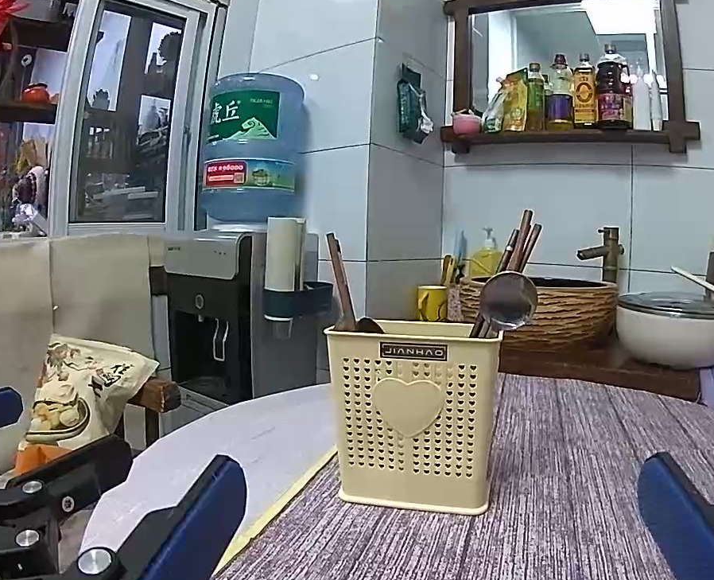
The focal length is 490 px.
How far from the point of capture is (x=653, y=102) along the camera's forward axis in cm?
106.6

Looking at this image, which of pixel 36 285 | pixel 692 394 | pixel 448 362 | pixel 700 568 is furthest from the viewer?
pixel 36 285

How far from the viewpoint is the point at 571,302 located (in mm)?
941

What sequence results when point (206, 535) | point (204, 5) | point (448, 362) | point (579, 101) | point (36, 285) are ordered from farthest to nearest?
point (204, 5), point (579, 101), point (36, 285), point (448, 362), point (206, 535)

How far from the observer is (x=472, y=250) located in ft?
4.870

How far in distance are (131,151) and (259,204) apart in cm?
45.8

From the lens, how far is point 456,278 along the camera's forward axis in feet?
4.761

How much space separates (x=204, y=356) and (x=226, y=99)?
658 mm

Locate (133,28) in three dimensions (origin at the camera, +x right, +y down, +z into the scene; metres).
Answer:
(-0.686, -0.761, 1.187)

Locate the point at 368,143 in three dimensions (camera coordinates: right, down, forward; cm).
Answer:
(2.2, -37.1, 121.0)

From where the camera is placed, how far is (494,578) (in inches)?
11.24

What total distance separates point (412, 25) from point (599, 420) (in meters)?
1.231

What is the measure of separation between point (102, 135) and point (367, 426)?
1.207 metres

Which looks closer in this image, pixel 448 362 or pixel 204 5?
pixel 448 362

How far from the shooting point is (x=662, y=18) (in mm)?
1037

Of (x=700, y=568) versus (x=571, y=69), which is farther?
(x=571, y=69)

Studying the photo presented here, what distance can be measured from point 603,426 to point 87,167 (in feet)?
4.321

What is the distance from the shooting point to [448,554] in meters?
0.321

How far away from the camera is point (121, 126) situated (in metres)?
1.239

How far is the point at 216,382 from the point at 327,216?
1.714 feet

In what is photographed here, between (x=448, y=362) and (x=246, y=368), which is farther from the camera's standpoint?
(x=246, y=368)

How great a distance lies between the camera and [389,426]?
39.1 cm

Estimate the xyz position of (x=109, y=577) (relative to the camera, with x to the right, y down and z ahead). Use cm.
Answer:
(-4.5, 4.7, 6.5)
